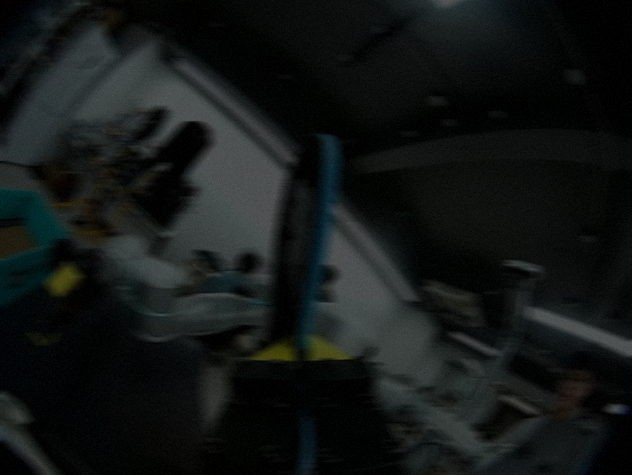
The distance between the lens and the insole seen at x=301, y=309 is 0.10 metres.
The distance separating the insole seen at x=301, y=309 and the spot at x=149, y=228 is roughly 3.32 metres.
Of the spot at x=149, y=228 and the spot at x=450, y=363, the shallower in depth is the spot at x=149, y=228.
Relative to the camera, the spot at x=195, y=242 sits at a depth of 2.81 metres.
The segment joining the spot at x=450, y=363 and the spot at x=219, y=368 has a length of 5.66 metres.
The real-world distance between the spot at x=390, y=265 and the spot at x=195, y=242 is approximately 3.16 metres.
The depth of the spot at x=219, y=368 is 2.09 metres.
